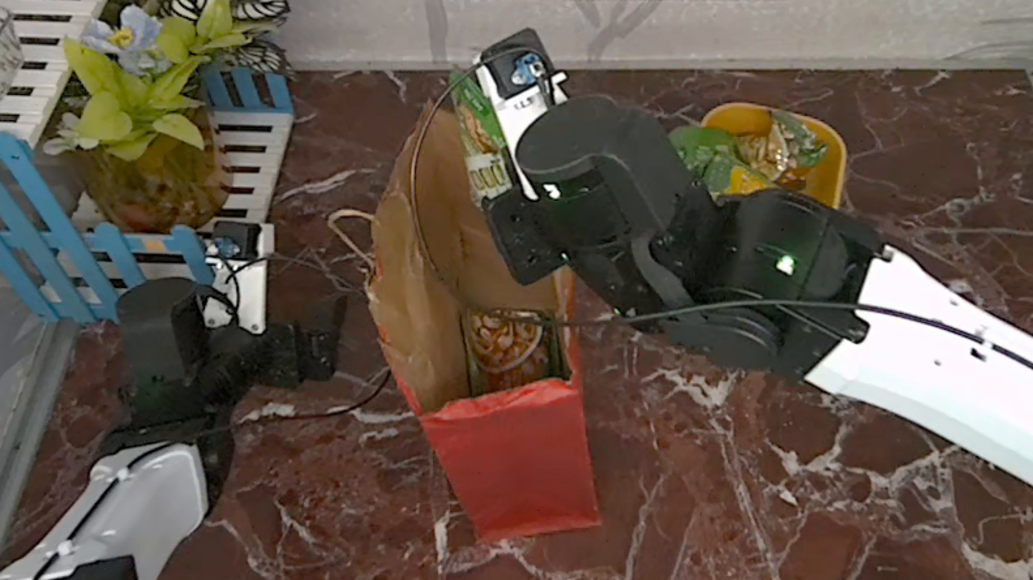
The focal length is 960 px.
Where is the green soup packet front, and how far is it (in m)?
(509, 347), 0.959 m
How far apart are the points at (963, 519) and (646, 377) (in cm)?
31.3
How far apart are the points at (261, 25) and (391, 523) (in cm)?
48.2
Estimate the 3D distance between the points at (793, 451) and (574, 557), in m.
0.231
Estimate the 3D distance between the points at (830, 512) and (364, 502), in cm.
42.7
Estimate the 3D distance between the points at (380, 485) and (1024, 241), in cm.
74.1
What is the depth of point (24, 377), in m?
1.014
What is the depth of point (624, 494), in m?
0.886
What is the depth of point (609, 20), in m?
1.227
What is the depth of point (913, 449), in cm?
91.9
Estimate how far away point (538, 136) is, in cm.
47.0
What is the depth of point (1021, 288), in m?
1.029
